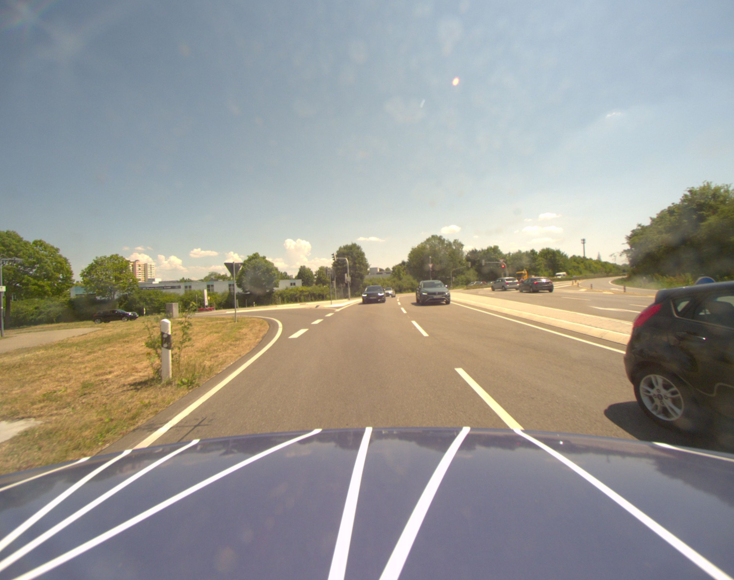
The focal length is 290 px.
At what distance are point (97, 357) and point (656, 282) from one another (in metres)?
45.7

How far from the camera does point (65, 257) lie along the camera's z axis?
4381cm

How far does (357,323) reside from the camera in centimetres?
1225

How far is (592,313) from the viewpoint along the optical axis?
3674 millimetres

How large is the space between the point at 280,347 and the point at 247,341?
1.69 meters

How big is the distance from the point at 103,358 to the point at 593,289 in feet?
116

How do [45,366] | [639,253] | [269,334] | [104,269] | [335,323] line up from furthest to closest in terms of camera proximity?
[104,269] → [639,253] → [335,323] → [269,334] → [45,366]

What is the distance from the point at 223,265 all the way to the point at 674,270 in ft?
160

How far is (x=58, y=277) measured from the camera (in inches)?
1658

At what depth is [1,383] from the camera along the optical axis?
5.83m

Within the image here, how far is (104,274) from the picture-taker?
52.8 metres

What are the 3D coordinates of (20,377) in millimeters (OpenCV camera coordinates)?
(-7358, 1846, 6243)

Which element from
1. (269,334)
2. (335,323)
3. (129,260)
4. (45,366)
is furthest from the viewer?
(129,260)

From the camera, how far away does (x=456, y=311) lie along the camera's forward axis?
15236 millimetres

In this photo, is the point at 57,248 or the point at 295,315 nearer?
the point at 295,315

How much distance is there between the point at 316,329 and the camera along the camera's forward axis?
10802 millimetres

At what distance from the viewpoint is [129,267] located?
57066mm

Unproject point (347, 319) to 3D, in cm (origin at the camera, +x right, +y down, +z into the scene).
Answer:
(-89, 136, 1321)

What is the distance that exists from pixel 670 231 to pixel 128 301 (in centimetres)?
8731

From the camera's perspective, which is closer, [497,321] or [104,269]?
[497,321]

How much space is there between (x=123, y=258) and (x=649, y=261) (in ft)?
293

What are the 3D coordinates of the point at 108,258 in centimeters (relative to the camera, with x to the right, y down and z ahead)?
(-4896, -599, 5487)

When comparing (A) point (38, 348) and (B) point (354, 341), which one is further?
(A) point (38, 348)
